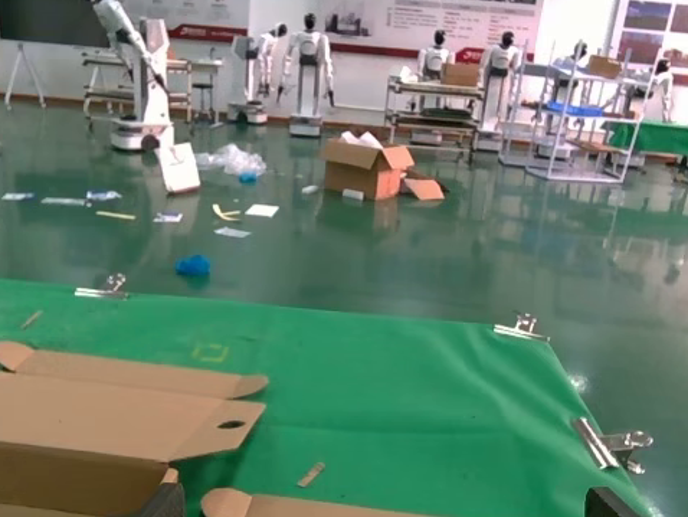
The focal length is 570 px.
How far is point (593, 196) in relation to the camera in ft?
16.030

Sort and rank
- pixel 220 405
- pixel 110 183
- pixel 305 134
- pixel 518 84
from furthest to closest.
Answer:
pixel 305 134 → pixel 518 84 → pixel 110 183 → pixel 220 405

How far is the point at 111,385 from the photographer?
1.954 feet

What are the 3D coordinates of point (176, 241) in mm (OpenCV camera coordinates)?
(-941, -97, 3180)

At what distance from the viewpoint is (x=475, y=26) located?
618.2 cm

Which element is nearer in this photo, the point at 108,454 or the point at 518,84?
the point at 108,454

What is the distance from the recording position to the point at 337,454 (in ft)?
1.710

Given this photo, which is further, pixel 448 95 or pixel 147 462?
pixel 448 95

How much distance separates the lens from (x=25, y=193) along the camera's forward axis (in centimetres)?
375.5

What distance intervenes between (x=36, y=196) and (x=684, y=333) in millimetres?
3835

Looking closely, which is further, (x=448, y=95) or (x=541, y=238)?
(x=448, y=95)

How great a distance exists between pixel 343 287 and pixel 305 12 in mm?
4722

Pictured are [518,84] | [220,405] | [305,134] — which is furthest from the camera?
[305,134]

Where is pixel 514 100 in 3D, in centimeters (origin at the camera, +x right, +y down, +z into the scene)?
(185.0, -171.7, 608.0)

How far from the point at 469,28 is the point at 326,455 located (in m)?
6.456

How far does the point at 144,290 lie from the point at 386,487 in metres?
2.253

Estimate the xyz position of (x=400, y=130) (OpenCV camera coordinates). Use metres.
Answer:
(0.653, -1.469, 6.472)

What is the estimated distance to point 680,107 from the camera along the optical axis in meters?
5.922

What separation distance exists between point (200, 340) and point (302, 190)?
3883mm

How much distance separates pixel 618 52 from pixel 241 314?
20.915 ft

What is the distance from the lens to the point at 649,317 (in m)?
2.645

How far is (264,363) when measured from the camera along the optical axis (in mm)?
662

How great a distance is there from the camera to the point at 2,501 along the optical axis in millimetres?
435
